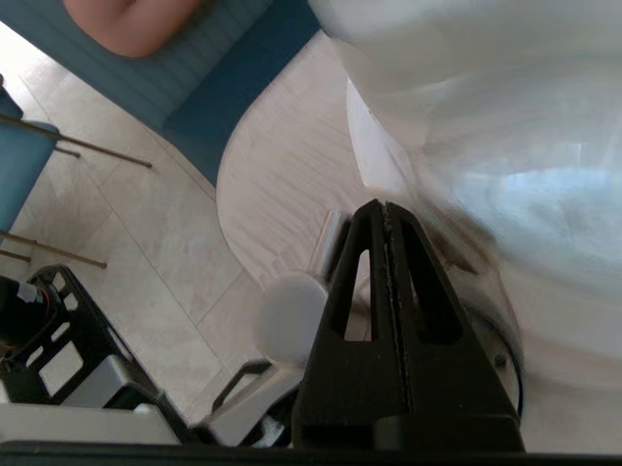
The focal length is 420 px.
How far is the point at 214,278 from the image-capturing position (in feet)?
4.621

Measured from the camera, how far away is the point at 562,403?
0.933 ft

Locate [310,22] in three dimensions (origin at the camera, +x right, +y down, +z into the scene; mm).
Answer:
(-1, -505, 1000)

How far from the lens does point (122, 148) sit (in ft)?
6.284

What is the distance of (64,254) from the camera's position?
1772 millimetres

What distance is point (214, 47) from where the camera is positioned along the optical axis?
3.609ft

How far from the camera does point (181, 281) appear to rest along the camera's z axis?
4.834 feet

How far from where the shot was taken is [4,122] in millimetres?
1419

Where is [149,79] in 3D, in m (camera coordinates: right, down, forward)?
(-0.398, -0.383, 1.069)

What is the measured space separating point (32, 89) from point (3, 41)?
845mm

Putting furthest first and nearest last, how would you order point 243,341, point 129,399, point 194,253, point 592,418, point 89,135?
1. point 89,135
2. point 194,253
3. point 243,341
4. point 129,399
5. point 592,418

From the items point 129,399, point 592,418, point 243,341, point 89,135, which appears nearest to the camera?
point 592,418

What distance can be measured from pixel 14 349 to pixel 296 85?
0.518 m

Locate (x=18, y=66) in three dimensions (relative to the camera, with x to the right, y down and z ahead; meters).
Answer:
(-1.850, -1.060, 2.786)

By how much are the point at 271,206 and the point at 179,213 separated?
1.214 meters

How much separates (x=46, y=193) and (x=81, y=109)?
46.7cm

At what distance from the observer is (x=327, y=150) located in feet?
1.496

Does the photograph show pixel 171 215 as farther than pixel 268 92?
Yes

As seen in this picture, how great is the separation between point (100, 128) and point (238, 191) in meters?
1.864

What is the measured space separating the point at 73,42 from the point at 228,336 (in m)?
0.856

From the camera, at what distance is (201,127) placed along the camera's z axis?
105.2cm

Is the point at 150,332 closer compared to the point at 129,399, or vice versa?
the point at 129,399

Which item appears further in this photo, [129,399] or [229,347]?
[229,347]
